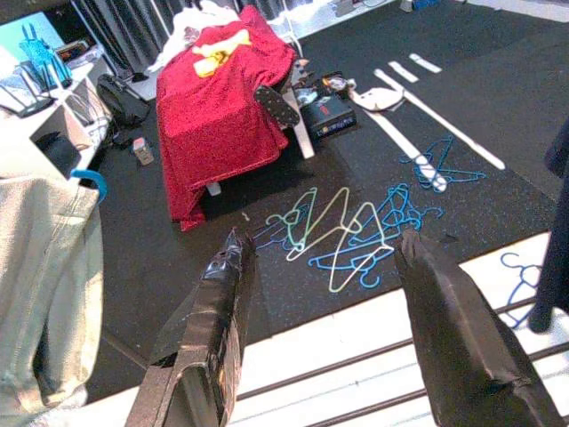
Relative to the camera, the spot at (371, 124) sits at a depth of 157.7 centimetres.
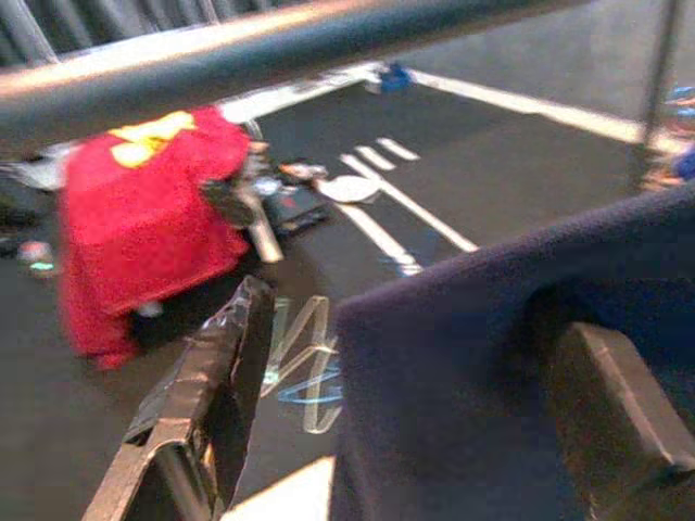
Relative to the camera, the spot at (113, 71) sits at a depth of 10.0 centimetres.
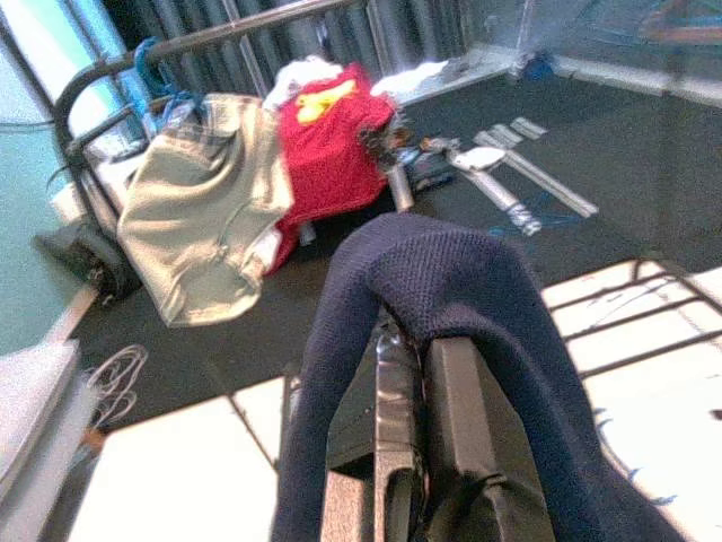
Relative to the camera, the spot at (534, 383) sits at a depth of 9.1 centimetres.
